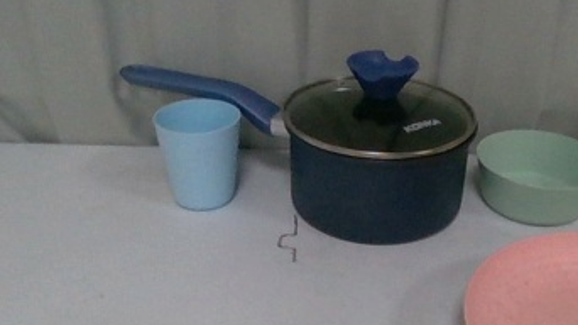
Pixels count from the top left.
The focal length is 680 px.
(1) Would the centre of the photo get closer to the blue cup if the blue cup were nudged slightly leftward?
Solution: no
(2) Which way should the blue cup slide to get closer to the centre of the photo, right or left?
Solution: right
